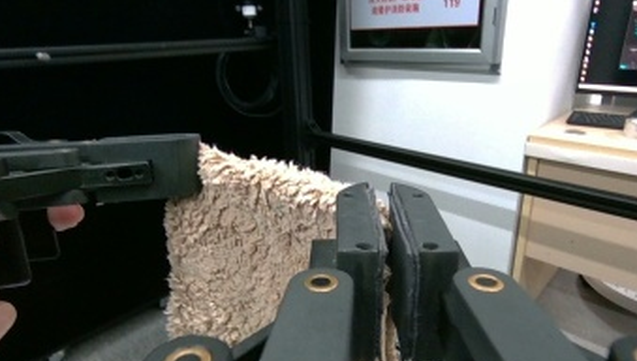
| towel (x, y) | x=248, y=249 |
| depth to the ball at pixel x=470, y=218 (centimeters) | not found |
